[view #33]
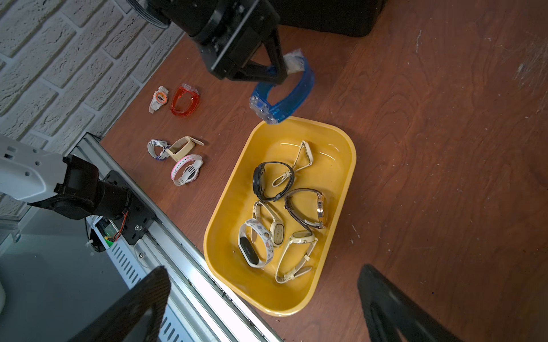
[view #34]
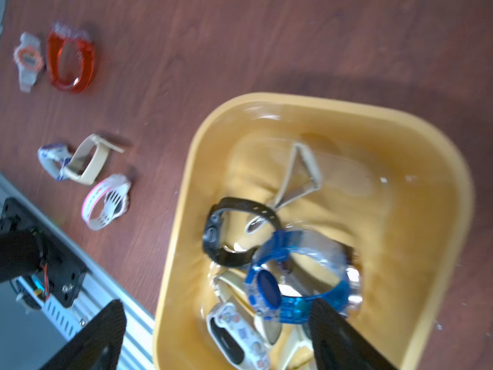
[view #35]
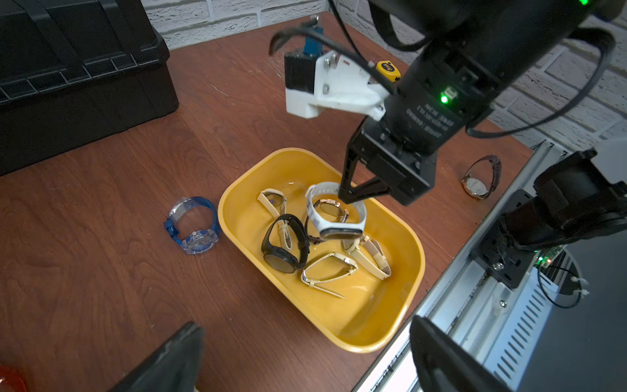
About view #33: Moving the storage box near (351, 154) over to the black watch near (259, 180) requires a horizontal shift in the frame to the left.
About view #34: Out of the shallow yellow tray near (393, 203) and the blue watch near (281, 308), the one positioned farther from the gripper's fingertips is the shallow yellow tray.
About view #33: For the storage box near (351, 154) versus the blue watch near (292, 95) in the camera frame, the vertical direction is down.
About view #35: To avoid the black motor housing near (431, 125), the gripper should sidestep left.
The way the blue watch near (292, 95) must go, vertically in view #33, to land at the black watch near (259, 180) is down.
